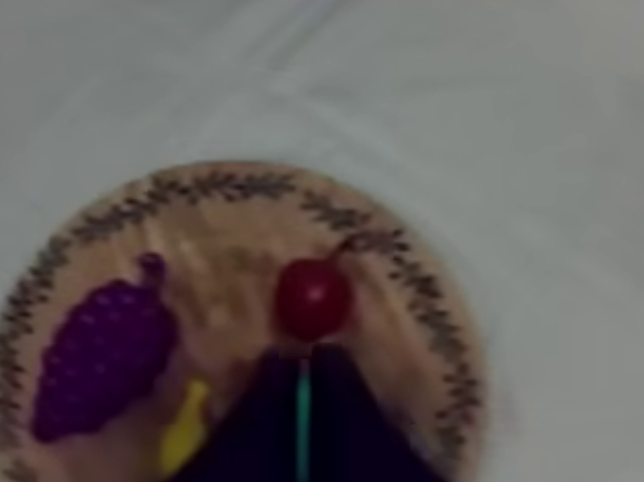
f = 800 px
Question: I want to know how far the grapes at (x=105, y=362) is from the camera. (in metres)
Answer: Somewhere near 0.428 metres.

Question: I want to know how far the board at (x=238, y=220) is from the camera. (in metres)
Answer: Somewhere near 0.508 metres.

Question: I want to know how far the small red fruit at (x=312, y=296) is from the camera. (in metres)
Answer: Somewhere near 0.448 metres.

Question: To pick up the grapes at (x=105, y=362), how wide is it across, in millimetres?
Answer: Just about 63 millimetres.

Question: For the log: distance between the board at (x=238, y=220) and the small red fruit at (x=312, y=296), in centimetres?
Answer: Estimated: 8.7 centimetres.

